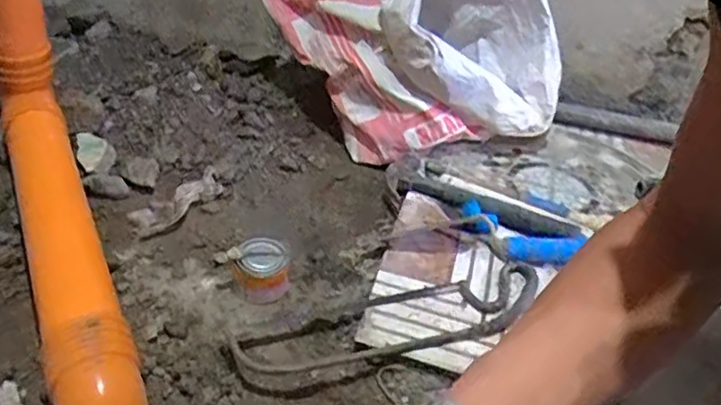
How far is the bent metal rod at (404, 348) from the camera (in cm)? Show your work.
Endpoints: (234, 364), (537, 291)
Actual size ≈ 37.1 cm
Apparent size = √((537 - 234)² + (364 - 291)²) = 312 px
Focal length ≈ 630 px
Distance = focal length × actual size / apparent size = 630 × 37.1 / 312 = 74.9 cm
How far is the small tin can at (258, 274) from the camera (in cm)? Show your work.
Endpoints: (261, 236), (260, 304)
Actual size ≈ 8.7 cm
Apparent size = √((261 - 260)² + (304 - 236)²) = 68 px
Distance = focal length × actual size / apparent size = 630 × 8.7 / 68 = 80.6 cm
